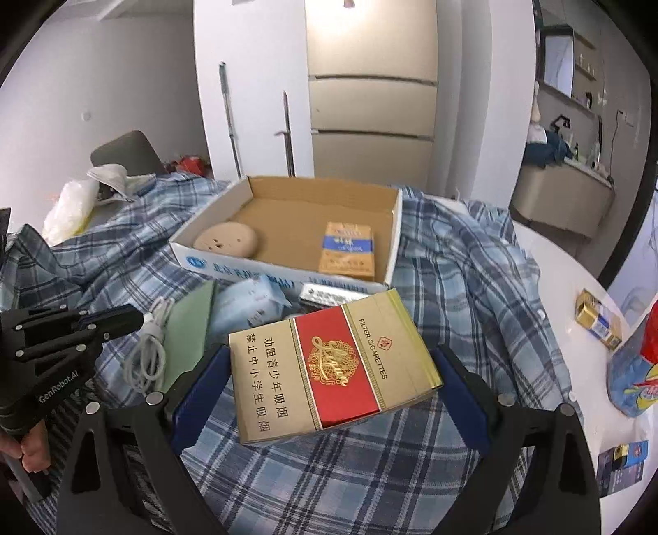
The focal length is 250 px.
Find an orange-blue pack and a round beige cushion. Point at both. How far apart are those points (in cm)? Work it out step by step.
Orange-blue pack: at (348, 251), depth ≈ 25.8 cm
Round beige cushion: at (226, 241), depth ≈ 28.2 cm
Offset across the image ≈ 14.2 cm
Depth offset = 28.2 − 25.8 = 2.4 cm
Total distance = √(offset across the image² + depth offset²) = √(14.2² + 2.4²) = 14.4 cm
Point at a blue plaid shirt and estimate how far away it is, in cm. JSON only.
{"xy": [452, 264], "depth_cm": 26.4}
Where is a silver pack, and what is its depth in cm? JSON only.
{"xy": [325, 294], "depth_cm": 18.3}
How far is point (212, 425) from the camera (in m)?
0.146
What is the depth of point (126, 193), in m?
0.382
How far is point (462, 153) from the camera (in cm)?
117.0
